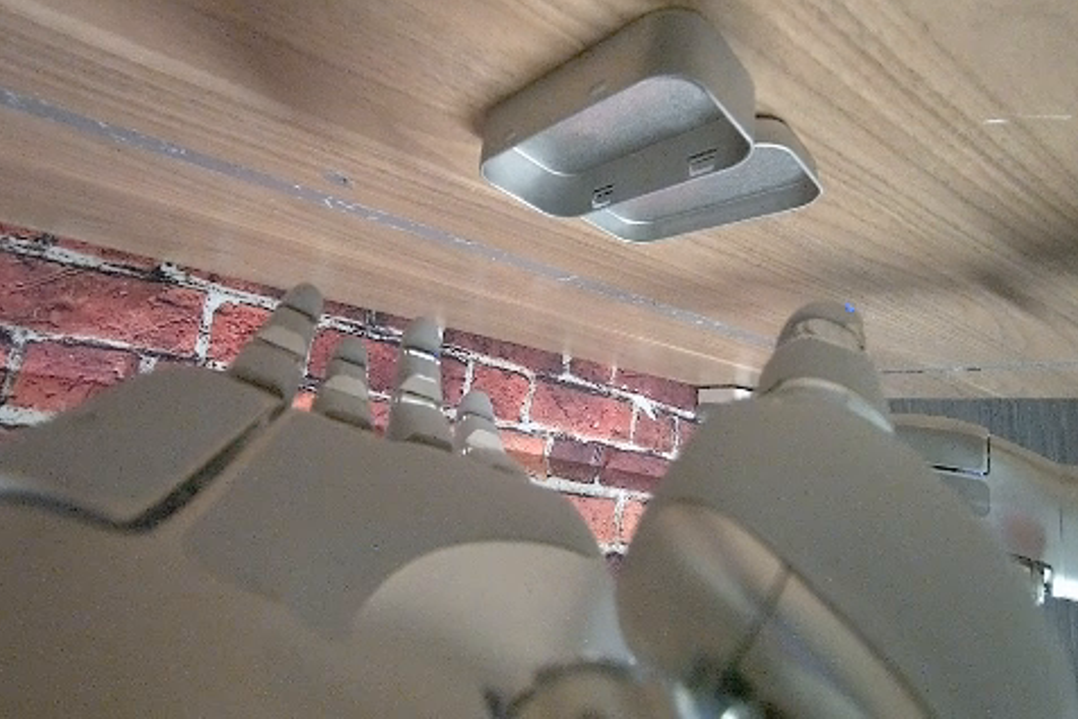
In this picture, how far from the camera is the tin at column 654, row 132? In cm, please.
The depth is 20.1cm.
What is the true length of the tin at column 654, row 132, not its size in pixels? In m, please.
It's about 0.098m long.
